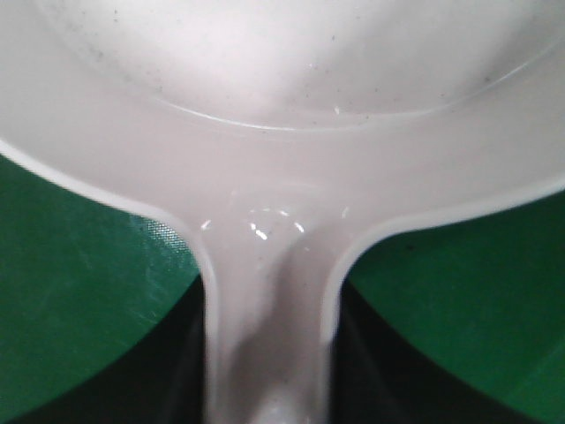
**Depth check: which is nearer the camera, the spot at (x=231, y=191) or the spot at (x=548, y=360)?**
The spot at (x=231, y=191).

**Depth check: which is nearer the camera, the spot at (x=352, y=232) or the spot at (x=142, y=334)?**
The spot at (x=352, y=232).

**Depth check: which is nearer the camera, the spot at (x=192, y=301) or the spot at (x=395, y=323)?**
The spot at (x=192, y=301).

